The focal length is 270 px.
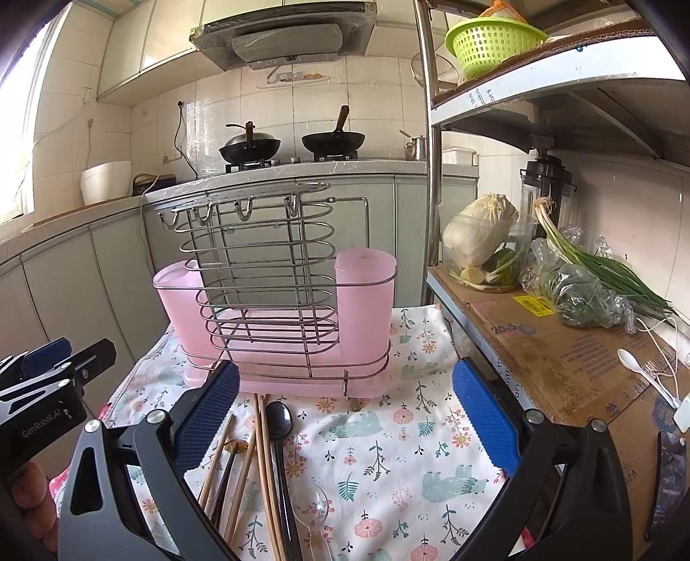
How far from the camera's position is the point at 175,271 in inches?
10.48

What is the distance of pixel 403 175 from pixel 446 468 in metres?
1.01

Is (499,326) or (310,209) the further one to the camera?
(310,209)

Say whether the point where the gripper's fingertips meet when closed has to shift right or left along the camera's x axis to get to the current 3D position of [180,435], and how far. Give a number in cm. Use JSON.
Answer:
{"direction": "left", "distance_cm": 5.2}

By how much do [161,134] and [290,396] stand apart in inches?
75.32

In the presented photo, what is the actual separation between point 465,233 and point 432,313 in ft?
0.57

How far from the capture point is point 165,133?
4.143 ft

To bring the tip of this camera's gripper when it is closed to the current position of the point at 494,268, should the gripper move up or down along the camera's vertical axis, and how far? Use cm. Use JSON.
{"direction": "up", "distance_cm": 6.9}

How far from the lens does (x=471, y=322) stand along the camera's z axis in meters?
0.41

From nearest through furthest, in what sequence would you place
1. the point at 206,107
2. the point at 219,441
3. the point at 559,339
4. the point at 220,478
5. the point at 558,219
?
the point at 220,478 < the point at 219,441 < the point at 559,339 < the point at 558,219 < the point at 206,107

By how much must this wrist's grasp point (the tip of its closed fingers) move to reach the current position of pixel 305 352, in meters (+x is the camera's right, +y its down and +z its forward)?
(-0.043, 0.033, 0.136)

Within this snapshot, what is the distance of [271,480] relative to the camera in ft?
0.61

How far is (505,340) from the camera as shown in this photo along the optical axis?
0.33 meters

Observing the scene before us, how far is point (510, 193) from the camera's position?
785 mm

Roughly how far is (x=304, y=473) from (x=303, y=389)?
9.6 centimetres

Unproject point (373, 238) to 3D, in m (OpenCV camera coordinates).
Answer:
(0.113, -0.189, 1.086)

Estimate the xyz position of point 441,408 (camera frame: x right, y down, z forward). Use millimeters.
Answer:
(110, 144, 270)

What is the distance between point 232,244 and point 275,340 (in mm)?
853

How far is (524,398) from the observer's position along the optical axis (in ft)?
0.83

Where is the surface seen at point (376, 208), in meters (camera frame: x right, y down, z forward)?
(0.122, -0.307, 1.036)

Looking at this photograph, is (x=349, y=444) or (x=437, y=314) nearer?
(x=349, y=444)

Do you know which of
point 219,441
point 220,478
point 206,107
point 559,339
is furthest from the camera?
point 206,107

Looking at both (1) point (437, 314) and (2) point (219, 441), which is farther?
(1) point (437, 314)

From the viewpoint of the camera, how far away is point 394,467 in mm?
210

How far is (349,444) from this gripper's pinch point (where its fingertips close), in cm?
16.6

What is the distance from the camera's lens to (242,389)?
0.28 meters

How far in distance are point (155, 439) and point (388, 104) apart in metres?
1.73
